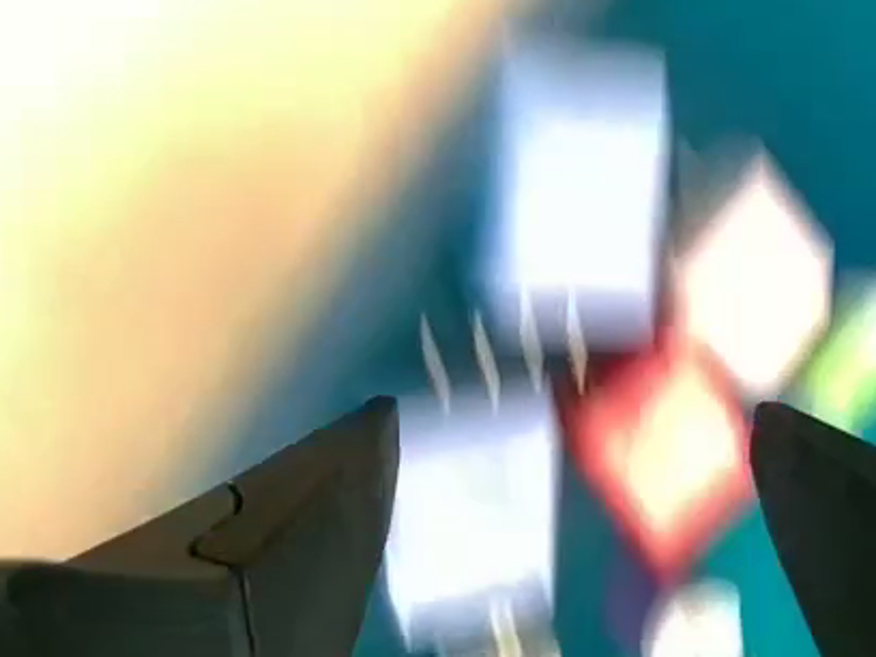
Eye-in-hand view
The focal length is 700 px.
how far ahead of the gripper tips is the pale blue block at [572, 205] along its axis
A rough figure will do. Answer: about 0.07 meters
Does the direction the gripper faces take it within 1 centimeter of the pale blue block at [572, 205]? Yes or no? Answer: no
